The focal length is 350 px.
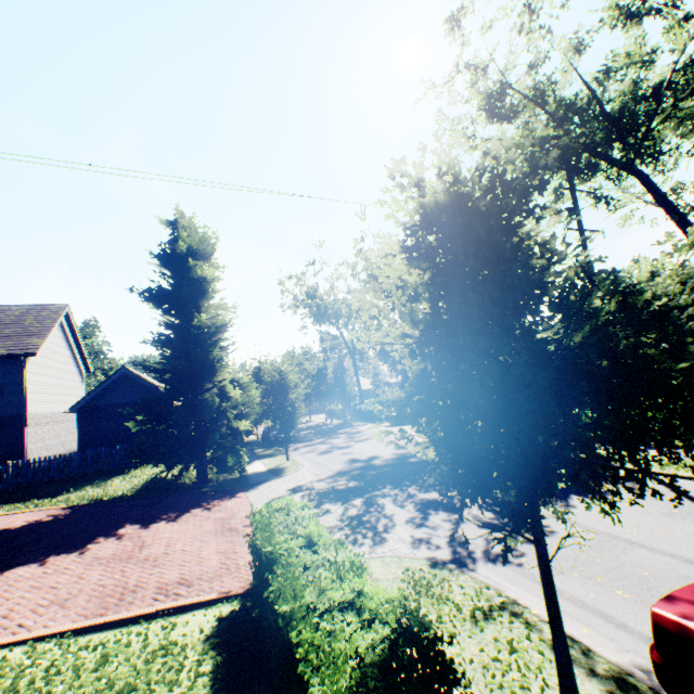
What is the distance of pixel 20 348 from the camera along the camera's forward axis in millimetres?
20297

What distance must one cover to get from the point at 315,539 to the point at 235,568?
14.0 ft

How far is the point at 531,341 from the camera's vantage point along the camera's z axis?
4281 millimetres

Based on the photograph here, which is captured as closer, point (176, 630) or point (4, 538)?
point (176, 630)

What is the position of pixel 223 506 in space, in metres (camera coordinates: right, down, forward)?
(-4.88, 6.34, 13.75)

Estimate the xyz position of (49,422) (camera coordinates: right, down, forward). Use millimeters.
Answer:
(-19180, 4856, 22359)

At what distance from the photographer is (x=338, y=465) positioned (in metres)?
19.0

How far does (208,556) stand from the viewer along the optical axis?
9266 millimetres

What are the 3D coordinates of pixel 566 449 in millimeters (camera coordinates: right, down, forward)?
(2367, 1105, 3740)

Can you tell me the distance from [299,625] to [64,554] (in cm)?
952

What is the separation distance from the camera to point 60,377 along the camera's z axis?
80.5 feet

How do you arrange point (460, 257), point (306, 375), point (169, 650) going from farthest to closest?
1. point (306, 375)
2. point (169, 650)
3. point (460, 257)

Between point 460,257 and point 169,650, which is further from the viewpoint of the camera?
point 169,650

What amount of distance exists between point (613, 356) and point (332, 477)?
14538 mm

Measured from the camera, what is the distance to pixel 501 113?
1709cm

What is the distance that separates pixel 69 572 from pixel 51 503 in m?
8.68

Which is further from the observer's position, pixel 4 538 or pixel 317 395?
pixel 317 395

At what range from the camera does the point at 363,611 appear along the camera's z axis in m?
4.14

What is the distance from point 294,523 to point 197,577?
3436 millimetres

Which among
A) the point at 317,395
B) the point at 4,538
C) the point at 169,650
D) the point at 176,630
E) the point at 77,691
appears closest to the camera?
the point at 77,691

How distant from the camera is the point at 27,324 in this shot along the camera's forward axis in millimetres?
22562

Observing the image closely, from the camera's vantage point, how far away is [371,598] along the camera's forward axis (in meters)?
4.27

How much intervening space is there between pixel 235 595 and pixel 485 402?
22.4 ft
